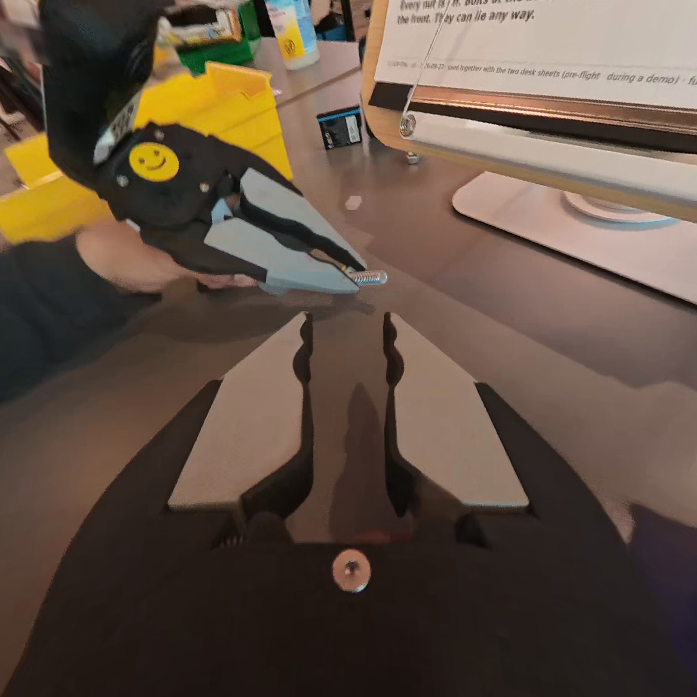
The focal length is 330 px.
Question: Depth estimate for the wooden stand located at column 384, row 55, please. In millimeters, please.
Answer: 223 millimeters.

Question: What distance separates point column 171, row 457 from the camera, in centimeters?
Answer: 7.1 centimeters or so.

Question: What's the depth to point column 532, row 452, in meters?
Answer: 0.074 meters.

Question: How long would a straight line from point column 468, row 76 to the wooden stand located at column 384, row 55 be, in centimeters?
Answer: Close to 7.4 centimeters.

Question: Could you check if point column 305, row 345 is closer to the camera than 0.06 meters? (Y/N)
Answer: N

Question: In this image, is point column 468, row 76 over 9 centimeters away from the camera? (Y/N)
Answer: Y

